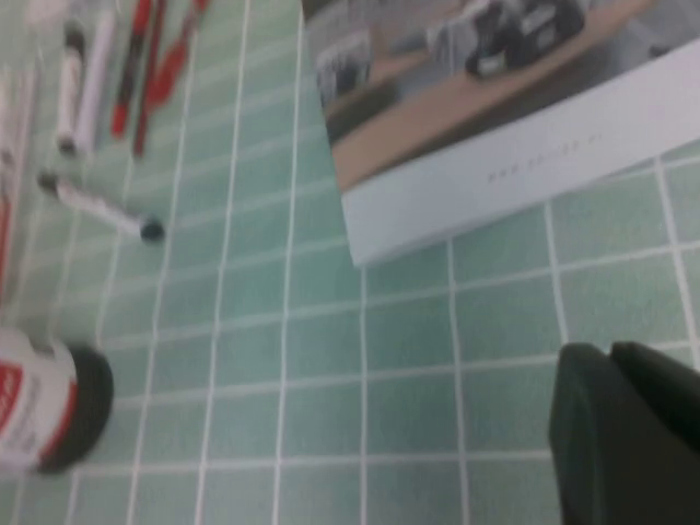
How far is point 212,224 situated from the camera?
409mm

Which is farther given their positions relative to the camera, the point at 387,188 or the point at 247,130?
the point at 247,130

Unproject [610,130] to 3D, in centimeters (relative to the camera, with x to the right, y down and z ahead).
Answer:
(12.3, -6.4, 30.4)

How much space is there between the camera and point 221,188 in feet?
1.369

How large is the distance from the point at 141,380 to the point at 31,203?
20.5cm

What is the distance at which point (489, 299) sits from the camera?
305 millimetres

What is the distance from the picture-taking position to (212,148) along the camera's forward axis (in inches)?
17.16

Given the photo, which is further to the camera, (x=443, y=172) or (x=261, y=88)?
(x=261, y=88)

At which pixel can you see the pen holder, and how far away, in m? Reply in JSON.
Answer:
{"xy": [43, 410], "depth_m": 0.362}

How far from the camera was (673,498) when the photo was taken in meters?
0.068

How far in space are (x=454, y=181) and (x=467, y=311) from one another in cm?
6.8

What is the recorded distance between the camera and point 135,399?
38.8 cm

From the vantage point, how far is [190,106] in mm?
463

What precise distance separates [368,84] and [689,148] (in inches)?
6.84

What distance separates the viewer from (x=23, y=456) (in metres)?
0.365

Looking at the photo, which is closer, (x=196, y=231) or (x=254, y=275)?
(x=254, y=275)

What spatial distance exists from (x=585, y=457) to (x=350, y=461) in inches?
8.90

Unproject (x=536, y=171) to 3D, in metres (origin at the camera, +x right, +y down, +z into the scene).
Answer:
(0.092, -0.047, 0.314)
